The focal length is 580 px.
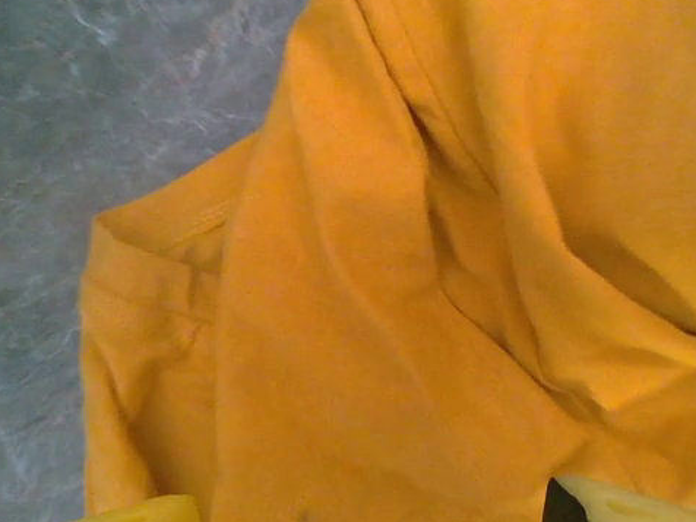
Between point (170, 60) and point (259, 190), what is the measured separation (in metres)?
0.06

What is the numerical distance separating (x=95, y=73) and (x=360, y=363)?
0.421 feet

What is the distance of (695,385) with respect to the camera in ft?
0.45

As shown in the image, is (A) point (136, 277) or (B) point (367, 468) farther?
(A) point (136, 277)

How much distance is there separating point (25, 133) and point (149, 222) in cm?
5.6

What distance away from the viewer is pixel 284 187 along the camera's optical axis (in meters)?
0.15

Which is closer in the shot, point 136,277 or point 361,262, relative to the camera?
point 361,262

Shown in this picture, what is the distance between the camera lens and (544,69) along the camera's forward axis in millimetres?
134

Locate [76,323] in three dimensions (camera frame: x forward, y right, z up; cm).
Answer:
(18.5, -8.7, -2.0)

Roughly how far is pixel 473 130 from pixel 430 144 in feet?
0.04

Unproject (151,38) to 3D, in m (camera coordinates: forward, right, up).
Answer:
(0.186, -0.062, 0.070)

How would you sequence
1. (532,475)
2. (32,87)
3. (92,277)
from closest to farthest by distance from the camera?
(532,475)
(92,277)
(32,87)

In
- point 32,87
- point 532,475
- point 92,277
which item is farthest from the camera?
point 32,87

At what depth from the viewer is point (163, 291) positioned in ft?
0.57

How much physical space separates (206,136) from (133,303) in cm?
5.5

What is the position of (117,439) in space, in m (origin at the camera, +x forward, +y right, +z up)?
(0.162, -0.066, -0.051)

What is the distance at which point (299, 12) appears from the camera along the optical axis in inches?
6.95

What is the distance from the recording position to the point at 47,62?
19.3cm

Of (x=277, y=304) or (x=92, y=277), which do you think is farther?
(x=92, y=277)

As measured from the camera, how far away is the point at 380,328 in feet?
0.47

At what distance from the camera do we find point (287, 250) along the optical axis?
152 mm

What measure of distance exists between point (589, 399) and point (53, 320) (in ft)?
0.54

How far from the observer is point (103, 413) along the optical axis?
163 millimetres
